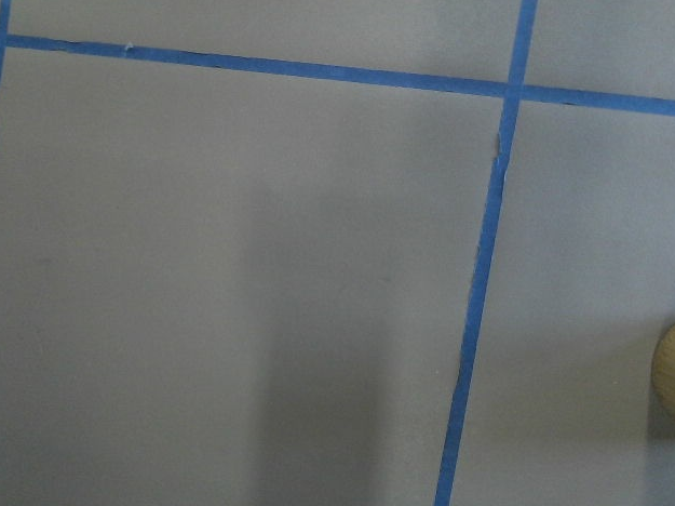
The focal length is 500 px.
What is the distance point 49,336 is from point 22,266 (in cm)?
6.0

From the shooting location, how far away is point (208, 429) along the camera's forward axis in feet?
1.220

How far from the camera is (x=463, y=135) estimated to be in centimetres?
33.9

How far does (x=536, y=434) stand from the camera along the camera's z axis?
0.334m

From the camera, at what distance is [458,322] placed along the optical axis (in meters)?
0.341

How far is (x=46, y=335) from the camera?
39.3 cm

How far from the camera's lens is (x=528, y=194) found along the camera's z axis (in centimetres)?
33.3

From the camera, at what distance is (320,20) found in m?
0.354

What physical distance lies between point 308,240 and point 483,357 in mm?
145

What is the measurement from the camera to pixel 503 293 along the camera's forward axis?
0.336 meters

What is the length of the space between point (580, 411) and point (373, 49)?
0.282 meters

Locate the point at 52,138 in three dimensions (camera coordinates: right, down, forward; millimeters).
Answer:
(-223, -89, 390)

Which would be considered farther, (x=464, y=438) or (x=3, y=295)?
(x=3, y=295)

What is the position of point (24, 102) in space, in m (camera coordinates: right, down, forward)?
(-0.248, -0.120, 0.394)

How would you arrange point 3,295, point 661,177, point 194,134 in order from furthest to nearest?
point 3,295 → point 194,134 → point 661,177

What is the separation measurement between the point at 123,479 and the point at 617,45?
468 mm

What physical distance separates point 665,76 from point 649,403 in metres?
0.211

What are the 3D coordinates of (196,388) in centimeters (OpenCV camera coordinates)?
(-10.6, 10.1, 37.3)

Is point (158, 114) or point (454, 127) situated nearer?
point (454, 127)

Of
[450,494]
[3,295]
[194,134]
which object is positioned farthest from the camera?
[3,295]

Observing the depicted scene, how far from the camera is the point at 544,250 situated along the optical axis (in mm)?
332

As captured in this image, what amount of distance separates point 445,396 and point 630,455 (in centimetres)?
12.3
